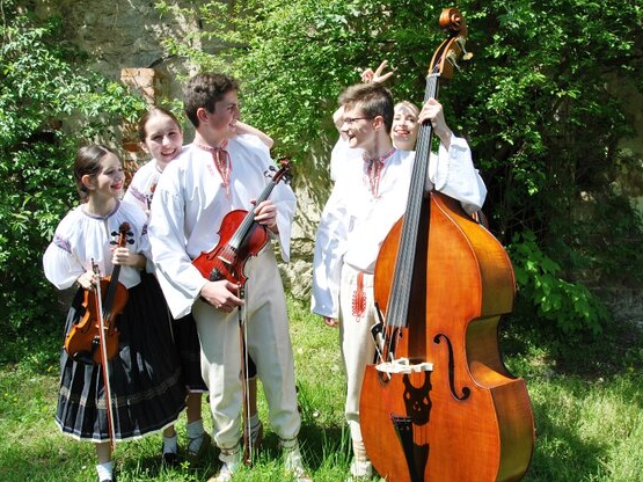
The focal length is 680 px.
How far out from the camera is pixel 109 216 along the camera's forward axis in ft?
11.0

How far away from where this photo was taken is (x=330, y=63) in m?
4.77

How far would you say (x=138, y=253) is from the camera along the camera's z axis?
331 cm

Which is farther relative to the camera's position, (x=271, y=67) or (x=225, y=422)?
(x=271, y=67)

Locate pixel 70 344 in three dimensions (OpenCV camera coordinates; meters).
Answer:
(-1.17, 0.48, 3.18)

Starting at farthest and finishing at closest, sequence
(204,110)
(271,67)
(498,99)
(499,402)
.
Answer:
(271,67) → (498,99) → (204,110) → (499,402)

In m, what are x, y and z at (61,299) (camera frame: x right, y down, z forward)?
(-2.34, 0.53, 6.16)

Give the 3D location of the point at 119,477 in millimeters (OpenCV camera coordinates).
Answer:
(-973, 1143, 3295)

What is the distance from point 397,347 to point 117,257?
139 cm

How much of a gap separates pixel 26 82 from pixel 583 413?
4856 mm

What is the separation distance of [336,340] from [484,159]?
176cm

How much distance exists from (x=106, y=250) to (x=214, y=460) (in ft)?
4.01

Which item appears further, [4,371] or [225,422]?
[4,371]

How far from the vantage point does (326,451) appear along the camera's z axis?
3.43 meters

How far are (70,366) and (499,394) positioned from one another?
6.67ft

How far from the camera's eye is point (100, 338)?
3150 millimetres

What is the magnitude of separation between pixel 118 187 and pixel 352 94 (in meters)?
1.21

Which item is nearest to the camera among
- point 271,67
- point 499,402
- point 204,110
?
point 499,402

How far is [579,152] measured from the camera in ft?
17.3

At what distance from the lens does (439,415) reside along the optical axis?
2553 mm

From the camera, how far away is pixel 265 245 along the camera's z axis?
3.19m

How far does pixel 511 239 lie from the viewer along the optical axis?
5.28m

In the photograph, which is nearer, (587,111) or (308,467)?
(308,467)
